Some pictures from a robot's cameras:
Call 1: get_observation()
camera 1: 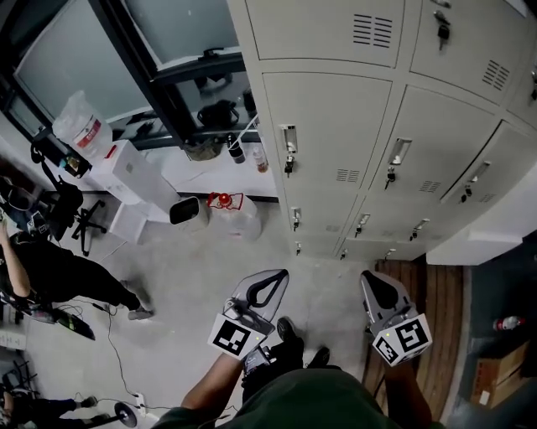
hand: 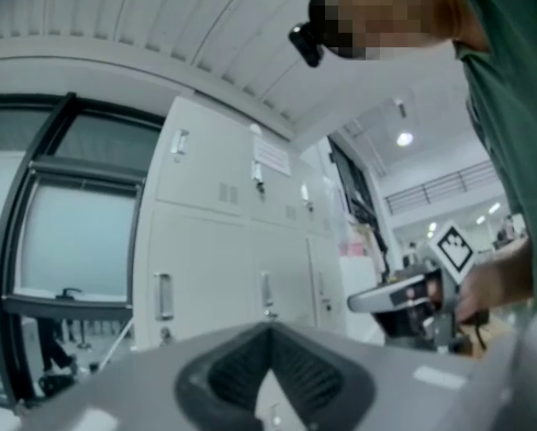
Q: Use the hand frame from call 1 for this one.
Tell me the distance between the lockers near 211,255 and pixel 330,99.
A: about 184.9 cm
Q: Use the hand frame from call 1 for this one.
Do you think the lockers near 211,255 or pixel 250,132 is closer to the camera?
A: the lockers near 211,255
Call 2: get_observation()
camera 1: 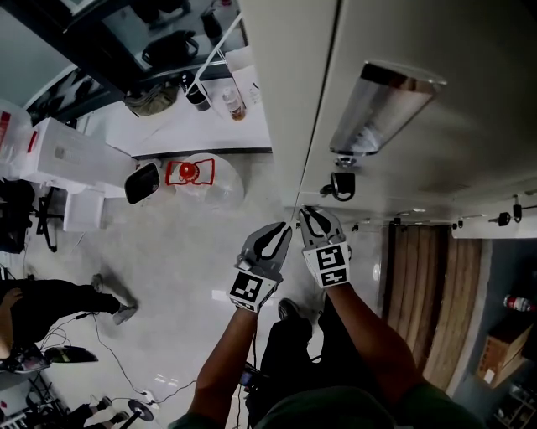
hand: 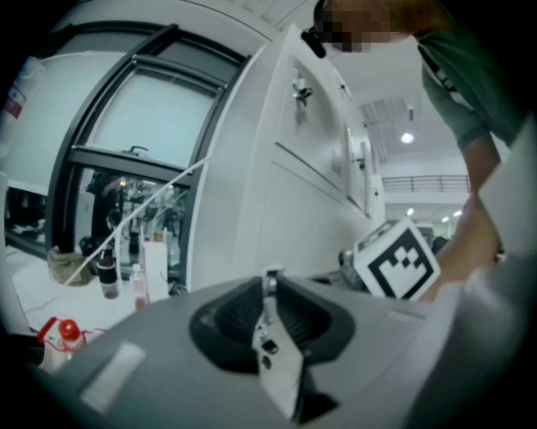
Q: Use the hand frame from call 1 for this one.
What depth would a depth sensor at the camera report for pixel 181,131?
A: about 48.0 cm
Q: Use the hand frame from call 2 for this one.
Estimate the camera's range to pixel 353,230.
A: about 40.1 cm
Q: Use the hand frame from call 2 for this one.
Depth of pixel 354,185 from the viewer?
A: about 37.8 cm
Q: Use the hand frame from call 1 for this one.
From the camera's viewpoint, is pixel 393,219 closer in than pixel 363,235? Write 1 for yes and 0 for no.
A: 0
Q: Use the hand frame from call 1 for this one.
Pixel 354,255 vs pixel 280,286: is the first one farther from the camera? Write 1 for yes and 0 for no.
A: 1
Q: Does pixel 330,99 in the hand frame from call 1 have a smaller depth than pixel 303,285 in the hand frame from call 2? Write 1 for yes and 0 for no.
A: 0
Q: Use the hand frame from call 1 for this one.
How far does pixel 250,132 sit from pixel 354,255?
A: about 104.4 cm
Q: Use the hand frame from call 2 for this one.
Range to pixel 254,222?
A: about 15.3 cm
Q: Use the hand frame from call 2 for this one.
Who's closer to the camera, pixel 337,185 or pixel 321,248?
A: pixel 321,248
